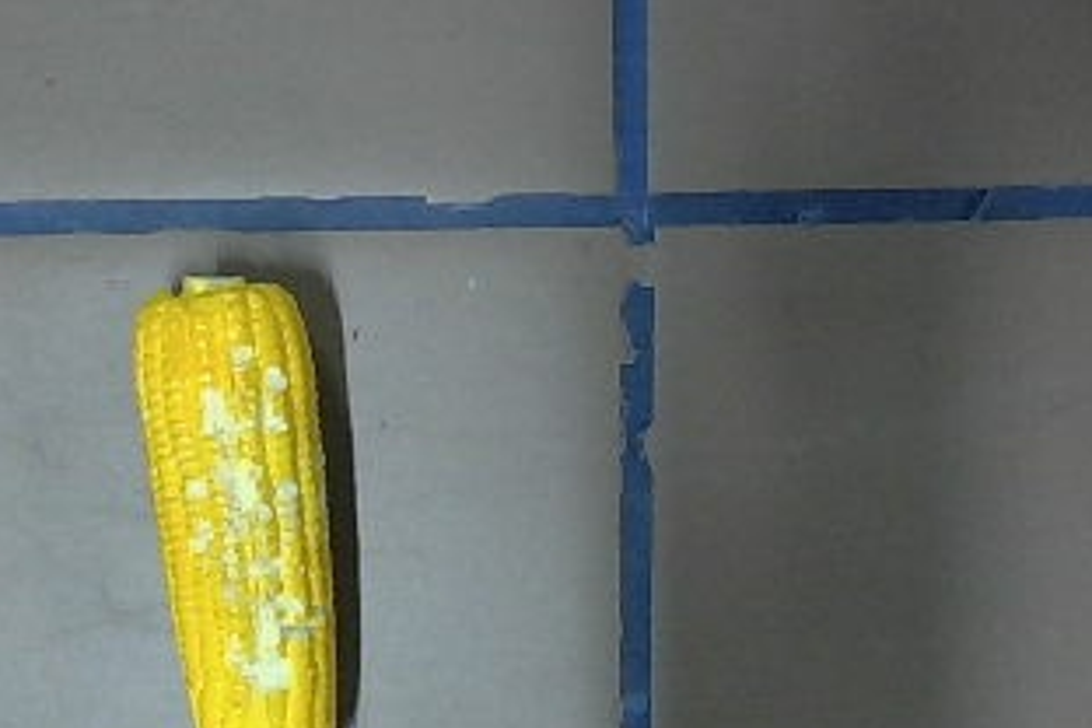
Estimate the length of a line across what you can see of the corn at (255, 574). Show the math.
Real span: about 4.7 cm
Endpoints: (168, 587), (330, 564)
Span in pixels = sqrt((330 - 168)^2 + (587 - 564)^2) = 164 px
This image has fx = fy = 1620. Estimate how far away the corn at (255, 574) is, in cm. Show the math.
Distance = focal length * real span / span in pixels = 1620 * 4.7 / 164 = 46.4 cm
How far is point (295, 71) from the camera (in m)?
0.48
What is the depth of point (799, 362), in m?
0.49
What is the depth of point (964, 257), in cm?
48.4
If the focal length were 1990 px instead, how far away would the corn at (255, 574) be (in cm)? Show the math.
Distance = focal length * real span / span in pixels = 1990 * 4.7 / 164 = 57.0 cm
